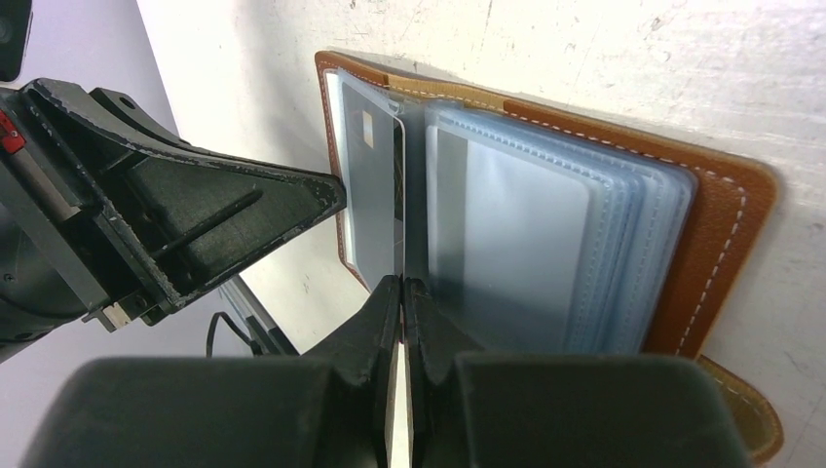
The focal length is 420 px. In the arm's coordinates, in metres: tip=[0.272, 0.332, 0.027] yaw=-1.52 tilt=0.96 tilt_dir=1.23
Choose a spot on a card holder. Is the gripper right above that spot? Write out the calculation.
Card holder: at (735, 195)
Spot straight below the gripper: (439, 267)
Error right in the picture ≈ 0.078 m
Error up in the picture ≈ 0.062 m
Picture right, in the arm's axes = (cos(yaw), sin(yaw)) = (cos(-1.52), sin(-1.52)) = (0.051, -0.999)
Picture up, in the arm's axes = (-sin(yaw), cos(yaw)) = (0.999, 0.051)
Move = error right * picture right + error up * picture up = 0.078 * (0.051, -0.999) + 0.062 * (0.999, 0.051) = (0.066, -0.075) m
Target = tip + move = (0.272, 0.332) + (0.066, -0.075) = (0.338, 0.257) m
Length of the move = sqrt(0.066^2 + (-0.075)^2) = 0.100 m
Lined up (within 0.02 m)? 0.100 >= 0.02, so no
